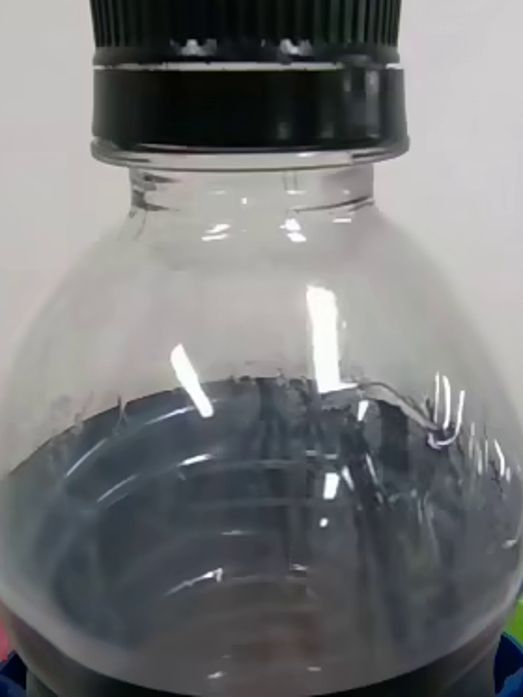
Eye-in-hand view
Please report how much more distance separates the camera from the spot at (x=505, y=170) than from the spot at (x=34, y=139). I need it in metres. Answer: The depth of the spot at (x=505, y=170) exceeds that of the spot at (x=34, y=139) by 0.076 meters.
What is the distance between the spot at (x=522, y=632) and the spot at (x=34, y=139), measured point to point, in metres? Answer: The Euclidean distance from the spot at (x=522, y=632) to the spot at (x=34, y=139) measures 0.377 meters.
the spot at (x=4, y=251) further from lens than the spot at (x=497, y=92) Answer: no
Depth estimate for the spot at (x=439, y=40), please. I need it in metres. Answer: The z-distance from the camera to the spot at (x=439, y=40) is 0.396 meters.
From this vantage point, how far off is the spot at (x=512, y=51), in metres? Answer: By my estimate, the spot at (x=512, y=51) is 0.409 meters from the camera.
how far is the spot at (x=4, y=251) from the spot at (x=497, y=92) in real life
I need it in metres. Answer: The spot at (x=4, y=251) lies at a distance from the spot at (x=497, y=92) of about 0.278 meters.
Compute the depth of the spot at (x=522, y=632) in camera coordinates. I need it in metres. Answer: The spot at (x=522, y=632) is at a depth of 0.419 meters.
